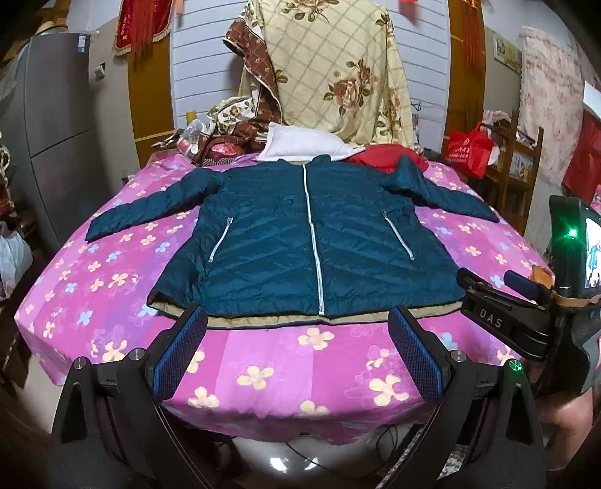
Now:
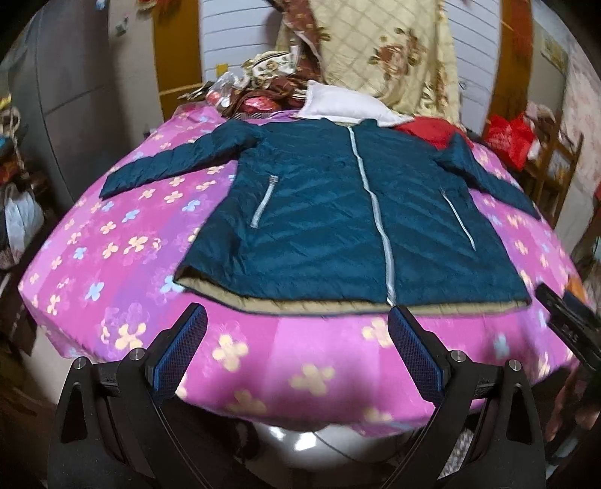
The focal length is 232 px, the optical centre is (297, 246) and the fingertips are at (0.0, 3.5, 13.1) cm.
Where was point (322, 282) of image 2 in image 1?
[262, 301]
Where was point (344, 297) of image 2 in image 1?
[280, 312]
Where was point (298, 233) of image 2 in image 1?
[245, 263]
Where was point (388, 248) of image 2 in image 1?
[320, 270]
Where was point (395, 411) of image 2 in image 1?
[331, 405]
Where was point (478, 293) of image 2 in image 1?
[413, 299]
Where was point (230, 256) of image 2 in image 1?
[190, 284]
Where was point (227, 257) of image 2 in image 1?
[187, 286]
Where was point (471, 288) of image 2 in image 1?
[404, 295]
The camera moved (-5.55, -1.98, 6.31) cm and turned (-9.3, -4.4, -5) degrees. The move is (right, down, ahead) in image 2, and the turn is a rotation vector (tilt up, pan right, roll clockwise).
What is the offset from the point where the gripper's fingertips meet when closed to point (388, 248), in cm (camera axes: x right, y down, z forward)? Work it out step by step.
Same point in image 1: (320, 270)
Lens distortion: too large to triangulate
Depth ~ 27.6 cm
Right of the camera ~ 11.4 cm
Down from the camera ~ 0.3 cm
From the fingertips = (right, down, depth) - fingertips = (11.4, 0.3, 27.6) - (0.0, 3.5, 13.1) = (11.4, -3.2, 14.5) cm
Between the fingers? no
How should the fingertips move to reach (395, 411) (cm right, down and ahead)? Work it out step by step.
Same point in image 1: (331, 405)
Lens distortion: too large to triangulate
Depth ~ 17.0 cm
Right of the camera ~ 9.7 cm
Down from the camera ~ 16.2 cm
From the fingertips = (right, down, depth) - fingertips = (9.7, 16.2, 17.0) - (0.0, 3.5, 13.1) = (9.7, 12.7, 3.9) cm
Between the fingers? no
